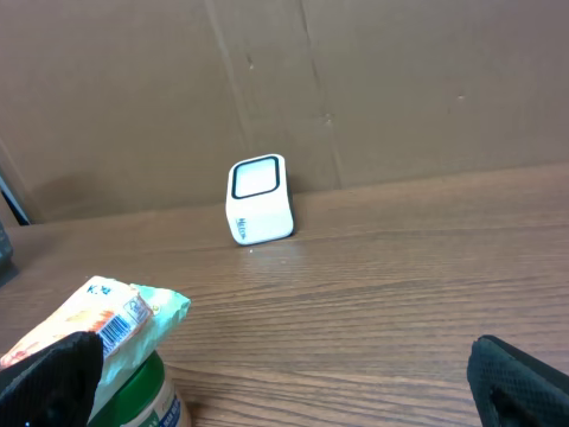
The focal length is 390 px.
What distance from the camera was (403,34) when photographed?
51.8 cm

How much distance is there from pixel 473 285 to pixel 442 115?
11.26 inches

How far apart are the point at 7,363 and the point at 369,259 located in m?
0.345

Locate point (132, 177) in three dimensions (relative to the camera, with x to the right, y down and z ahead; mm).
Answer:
(-314, -75, 794)

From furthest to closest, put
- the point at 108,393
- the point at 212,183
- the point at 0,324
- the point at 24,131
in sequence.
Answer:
the point at 24,131, the point at 212,183, the point at 0,324, the point at 108,393

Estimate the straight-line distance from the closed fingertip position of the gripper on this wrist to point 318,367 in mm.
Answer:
253

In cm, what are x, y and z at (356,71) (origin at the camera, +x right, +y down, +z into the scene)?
(10.5, -20.7, 56.0)

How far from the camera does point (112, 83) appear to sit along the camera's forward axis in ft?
2.299

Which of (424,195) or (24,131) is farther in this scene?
(24,131)

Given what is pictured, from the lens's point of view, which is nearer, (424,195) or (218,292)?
(218,292)

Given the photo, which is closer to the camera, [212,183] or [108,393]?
[108,393]

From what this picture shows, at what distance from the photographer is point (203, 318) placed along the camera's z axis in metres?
0.428

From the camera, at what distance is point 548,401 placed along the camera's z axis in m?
0.067

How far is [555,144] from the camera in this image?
0.525 m

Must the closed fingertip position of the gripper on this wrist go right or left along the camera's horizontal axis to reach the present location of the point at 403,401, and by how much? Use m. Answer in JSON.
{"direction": "right", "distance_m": 0.086}

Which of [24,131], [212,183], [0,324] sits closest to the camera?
[0,324]

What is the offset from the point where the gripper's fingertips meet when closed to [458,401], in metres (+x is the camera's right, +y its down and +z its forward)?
(0.121, 0.097, 0.172)

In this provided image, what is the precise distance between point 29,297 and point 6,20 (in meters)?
0.514

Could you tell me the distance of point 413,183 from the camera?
1.959ft

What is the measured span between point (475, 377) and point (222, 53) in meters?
0.612

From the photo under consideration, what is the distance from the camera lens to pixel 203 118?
2.216 feet

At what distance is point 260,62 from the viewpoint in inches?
23.53

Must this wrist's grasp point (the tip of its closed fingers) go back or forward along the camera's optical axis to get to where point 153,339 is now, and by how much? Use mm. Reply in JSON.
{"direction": "forward", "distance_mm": 167}

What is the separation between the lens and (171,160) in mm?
742

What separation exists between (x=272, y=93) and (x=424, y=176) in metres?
0.276

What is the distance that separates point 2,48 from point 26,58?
0.054 meters

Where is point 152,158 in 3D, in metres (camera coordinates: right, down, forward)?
(-0.259, -0.108, 0.754)
